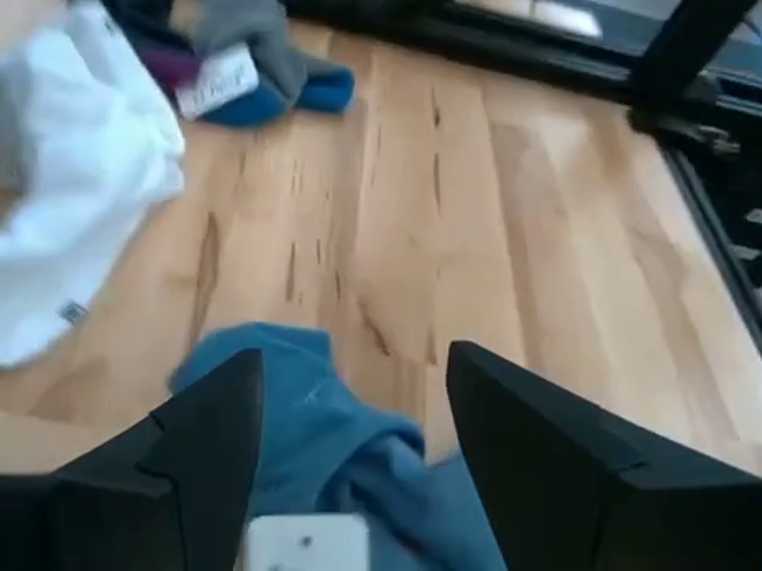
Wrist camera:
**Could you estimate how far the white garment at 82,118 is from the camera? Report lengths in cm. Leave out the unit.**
23.0

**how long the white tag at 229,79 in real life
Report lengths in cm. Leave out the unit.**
5.0

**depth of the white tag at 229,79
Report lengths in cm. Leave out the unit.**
31.6

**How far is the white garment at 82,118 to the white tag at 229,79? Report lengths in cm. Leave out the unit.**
11.2

